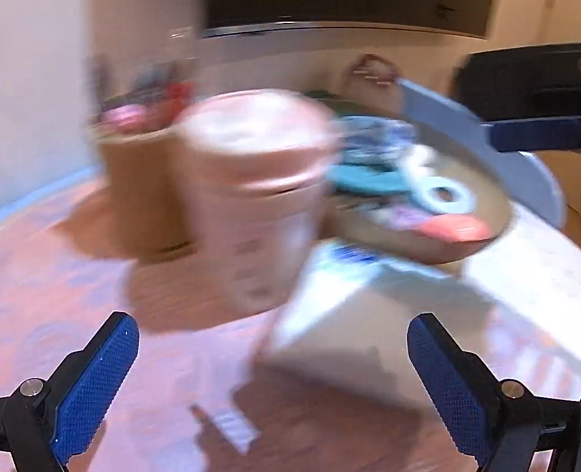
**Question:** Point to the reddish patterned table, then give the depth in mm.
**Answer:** <50, 321>, 210 mm

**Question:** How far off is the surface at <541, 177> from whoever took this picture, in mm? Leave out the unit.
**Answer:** 391

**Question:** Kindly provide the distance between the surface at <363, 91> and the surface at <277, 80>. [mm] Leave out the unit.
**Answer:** 143

